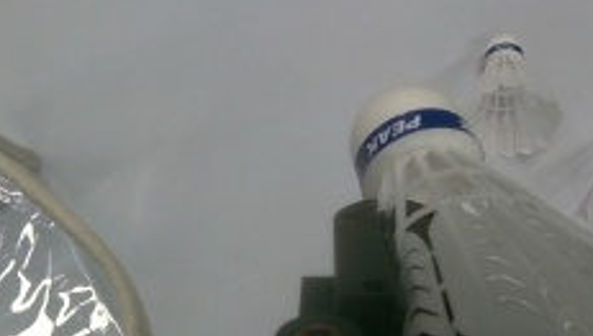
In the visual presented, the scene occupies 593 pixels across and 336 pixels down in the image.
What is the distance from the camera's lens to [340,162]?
1.141 ft

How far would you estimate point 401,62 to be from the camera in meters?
0.377

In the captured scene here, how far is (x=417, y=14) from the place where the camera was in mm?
391

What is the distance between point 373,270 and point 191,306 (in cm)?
24.2

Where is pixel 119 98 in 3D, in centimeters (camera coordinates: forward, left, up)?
(34.0, 10.4, 4.0)

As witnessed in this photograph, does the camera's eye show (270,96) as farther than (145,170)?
Yes

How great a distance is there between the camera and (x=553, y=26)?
0.406 meters

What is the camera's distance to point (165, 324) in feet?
0.993

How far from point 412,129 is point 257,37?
0.246 meters

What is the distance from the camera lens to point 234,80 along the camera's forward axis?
1.163ft

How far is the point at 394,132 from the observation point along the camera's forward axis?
140 millimetres

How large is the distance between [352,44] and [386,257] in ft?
0.998

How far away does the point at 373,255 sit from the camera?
89mm

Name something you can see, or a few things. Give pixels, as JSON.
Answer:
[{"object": "shuttlecock", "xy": [504, 252]}]

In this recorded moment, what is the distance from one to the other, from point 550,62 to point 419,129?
0.308 m

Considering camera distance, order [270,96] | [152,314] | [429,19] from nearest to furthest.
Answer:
[152,314]
[270,96]
[429,19]

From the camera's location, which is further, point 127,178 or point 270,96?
point 270,96

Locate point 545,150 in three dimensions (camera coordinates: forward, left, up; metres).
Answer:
(0.373, -0.171, 0.012)
